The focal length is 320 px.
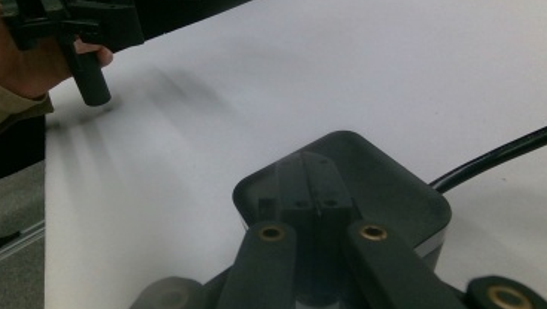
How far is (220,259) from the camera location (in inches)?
6.70

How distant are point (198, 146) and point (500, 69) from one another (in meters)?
0.237

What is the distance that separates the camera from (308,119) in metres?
0.244

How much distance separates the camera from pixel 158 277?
0.556ft

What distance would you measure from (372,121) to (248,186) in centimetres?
14.1

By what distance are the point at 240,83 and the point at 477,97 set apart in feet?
0.635

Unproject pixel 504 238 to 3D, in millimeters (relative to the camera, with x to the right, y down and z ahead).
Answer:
(108, 39, 149)

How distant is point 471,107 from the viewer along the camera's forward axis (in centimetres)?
21.9

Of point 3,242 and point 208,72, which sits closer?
point 208,72

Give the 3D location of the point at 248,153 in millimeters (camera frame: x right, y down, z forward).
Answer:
(-17, 0, 229)

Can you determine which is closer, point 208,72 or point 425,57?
point 425,57

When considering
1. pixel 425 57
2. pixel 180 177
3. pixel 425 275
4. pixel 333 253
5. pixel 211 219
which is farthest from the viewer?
pixel 425 57

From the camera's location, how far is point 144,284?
0.550 feet

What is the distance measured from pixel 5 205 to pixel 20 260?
347 millimetres

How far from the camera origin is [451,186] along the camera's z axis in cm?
14.8

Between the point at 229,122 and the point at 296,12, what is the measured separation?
225 millimetres

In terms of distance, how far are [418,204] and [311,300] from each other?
0.158ft

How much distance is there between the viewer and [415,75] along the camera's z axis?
0.856 ft

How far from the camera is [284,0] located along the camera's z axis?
0.451m

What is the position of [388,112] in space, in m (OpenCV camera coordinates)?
(0.083, -0.030, 0.233)

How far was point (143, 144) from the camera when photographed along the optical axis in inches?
10.30

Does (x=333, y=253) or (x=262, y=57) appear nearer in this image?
(x=333, y=253)

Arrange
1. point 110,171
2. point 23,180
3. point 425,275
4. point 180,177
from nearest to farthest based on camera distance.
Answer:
point 425,275 → point 180,177 → point 110,171 → point 23,180
